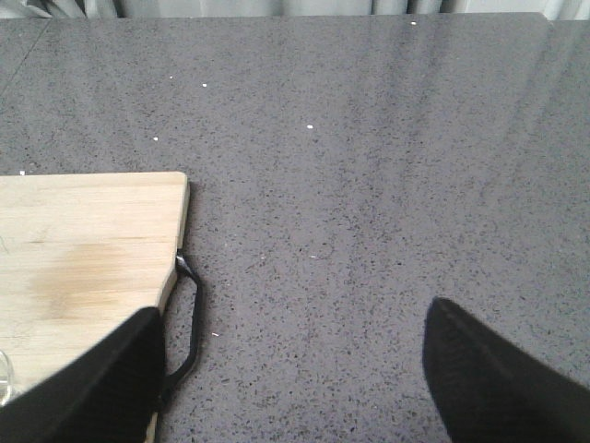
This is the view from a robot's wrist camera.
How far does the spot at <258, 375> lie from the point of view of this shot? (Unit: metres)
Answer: 0.290 metres from the camera.
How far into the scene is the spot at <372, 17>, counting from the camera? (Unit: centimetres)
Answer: Estimated at 62.0 centimetres.
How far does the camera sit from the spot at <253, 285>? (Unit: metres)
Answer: About 0.334 metres.
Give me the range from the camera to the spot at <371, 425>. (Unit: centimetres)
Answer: The depth is 27.1 centimetres.
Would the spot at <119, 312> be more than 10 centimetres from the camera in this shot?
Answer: Yes.
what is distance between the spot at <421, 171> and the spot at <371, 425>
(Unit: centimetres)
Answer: Estimated: 23.2 centimetres.
